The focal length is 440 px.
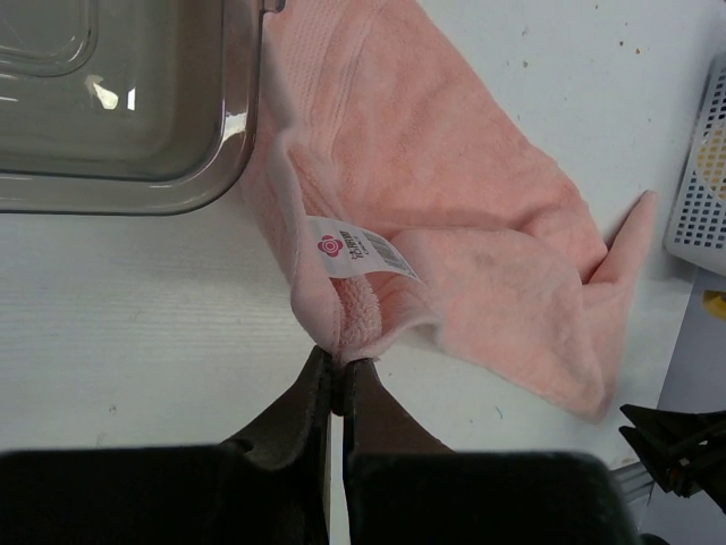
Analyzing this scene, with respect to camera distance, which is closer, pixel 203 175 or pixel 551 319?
pixel 203 175

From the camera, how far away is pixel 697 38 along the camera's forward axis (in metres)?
0.56

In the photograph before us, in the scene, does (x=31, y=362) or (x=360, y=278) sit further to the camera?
(x=31, y=362)

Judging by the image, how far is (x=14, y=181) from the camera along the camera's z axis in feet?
0.53

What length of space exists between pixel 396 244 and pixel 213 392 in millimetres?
179

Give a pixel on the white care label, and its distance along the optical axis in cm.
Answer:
(357, 252), 17.2 cm

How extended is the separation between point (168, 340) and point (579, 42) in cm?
46.9

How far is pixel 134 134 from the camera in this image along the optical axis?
0.821 feet

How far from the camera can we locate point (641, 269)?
0.62 meters

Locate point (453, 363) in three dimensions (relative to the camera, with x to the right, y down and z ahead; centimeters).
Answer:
(8.3, 8.8, 44.4)

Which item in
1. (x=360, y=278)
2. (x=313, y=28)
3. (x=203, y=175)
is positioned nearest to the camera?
(x=360, y=278)

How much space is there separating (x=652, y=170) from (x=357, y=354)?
60.6 cm

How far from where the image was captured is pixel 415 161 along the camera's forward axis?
0.37 metres

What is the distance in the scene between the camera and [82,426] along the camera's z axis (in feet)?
0.89

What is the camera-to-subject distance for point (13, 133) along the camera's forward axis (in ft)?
0.73

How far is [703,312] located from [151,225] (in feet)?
2.79

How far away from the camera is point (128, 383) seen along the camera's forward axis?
0.28 meters

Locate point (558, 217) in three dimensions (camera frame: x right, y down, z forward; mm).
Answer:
(203, -63, 475)
